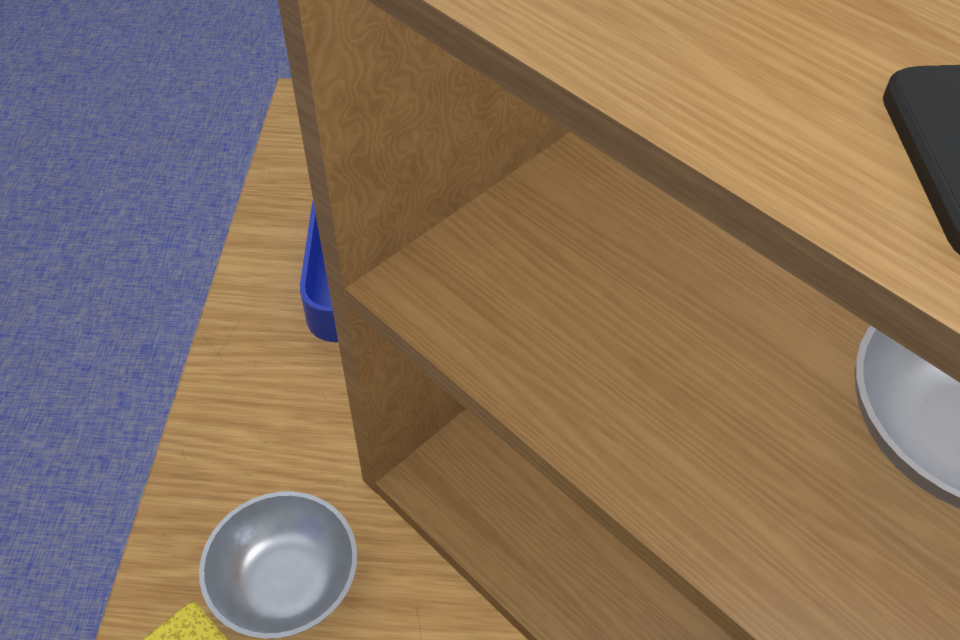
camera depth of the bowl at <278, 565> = 62 centimetres
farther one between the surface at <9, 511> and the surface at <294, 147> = The surface at <9, 511>
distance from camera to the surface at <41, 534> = 134 centimetres
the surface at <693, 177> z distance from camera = 26 centimetres
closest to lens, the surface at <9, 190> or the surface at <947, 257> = The surface at <947, 257>
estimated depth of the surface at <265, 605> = 61 centimetres
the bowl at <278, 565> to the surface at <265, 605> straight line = 3 centimetres
